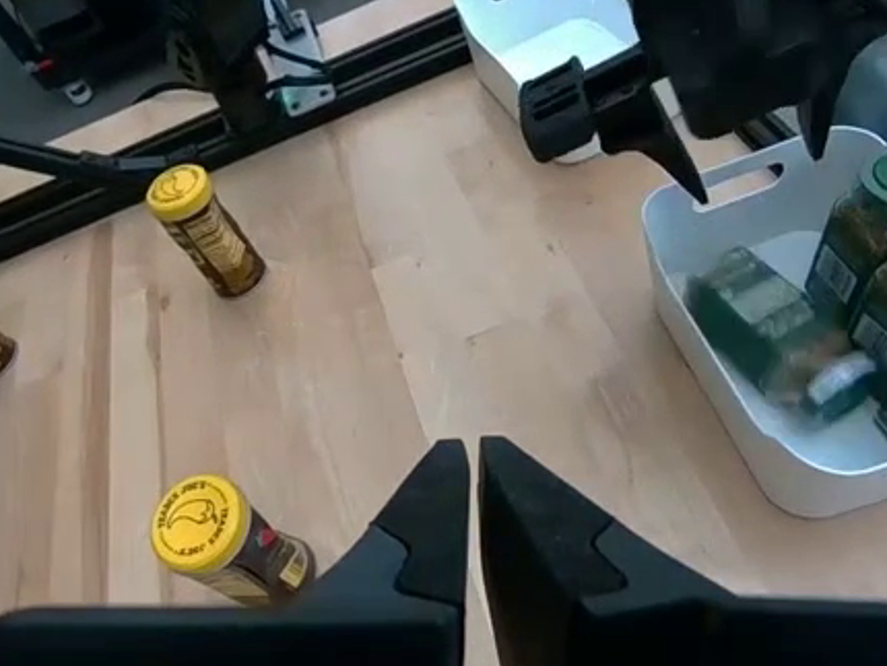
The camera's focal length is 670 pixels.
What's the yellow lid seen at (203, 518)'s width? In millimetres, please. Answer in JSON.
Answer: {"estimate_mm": 48}
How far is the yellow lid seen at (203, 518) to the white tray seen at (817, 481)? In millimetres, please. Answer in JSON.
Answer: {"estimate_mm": 292}
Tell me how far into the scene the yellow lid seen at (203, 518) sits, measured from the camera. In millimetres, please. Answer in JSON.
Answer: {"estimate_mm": 328}
